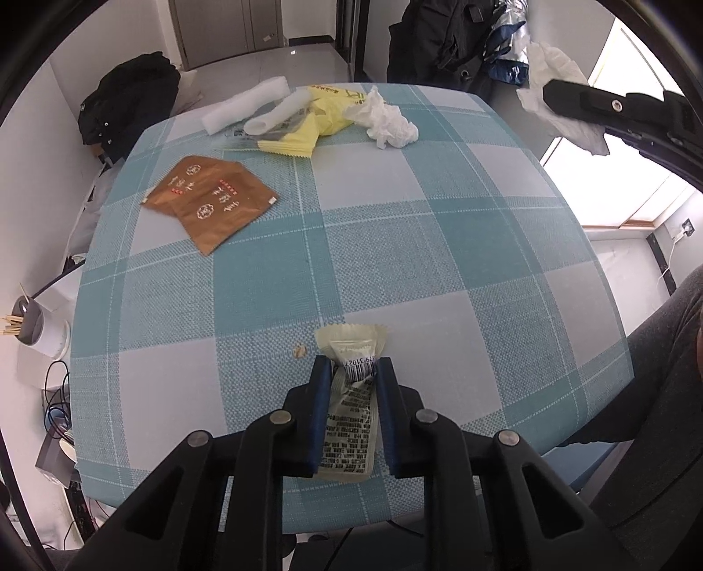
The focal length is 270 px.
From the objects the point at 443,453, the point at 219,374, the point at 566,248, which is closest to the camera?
the point at 443,453

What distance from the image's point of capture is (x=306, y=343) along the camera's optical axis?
13.5 centimetres

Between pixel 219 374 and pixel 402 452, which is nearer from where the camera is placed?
pixel 402 452

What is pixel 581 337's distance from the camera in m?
0.142

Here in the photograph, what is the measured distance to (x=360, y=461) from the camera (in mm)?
102

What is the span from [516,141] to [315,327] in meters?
0.288

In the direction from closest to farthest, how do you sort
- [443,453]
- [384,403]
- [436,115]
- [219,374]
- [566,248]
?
[443,453]
[384,403]
[219,374]
[566,248]
[436,115]

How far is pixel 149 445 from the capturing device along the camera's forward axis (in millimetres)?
104

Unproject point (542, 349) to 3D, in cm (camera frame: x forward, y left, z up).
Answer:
(13.9, -12.2, -3.2)

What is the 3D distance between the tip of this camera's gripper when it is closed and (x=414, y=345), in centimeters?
3.6

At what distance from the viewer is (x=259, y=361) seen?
0.427 ft

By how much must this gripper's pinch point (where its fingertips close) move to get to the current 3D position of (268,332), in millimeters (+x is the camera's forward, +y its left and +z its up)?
(5, 43, 18)

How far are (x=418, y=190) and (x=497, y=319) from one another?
103 mm

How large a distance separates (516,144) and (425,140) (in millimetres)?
117

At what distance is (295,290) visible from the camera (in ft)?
0.478

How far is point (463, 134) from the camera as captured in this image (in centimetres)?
21.4

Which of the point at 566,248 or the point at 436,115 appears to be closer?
the point at 566,248

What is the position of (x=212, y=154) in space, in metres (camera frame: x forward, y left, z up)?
(0.186, 0.119, 0.125)

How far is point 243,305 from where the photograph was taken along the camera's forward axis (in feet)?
0.460

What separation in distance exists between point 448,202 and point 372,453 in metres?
0.166

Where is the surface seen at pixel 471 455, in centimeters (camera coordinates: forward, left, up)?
(6.5, -3.6, -4.6)

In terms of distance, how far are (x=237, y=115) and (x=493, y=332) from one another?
0.877 ft

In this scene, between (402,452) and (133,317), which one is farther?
(133,317)

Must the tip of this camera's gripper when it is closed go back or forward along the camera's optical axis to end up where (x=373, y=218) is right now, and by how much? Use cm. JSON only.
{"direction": "forward", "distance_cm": 3.6}

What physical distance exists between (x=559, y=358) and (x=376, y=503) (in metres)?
0.142

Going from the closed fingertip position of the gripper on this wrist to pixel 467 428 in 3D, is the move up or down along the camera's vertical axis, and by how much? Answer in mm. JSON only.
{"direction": "down", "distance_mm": 33}

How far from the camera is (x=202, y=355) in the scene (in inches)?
5.04
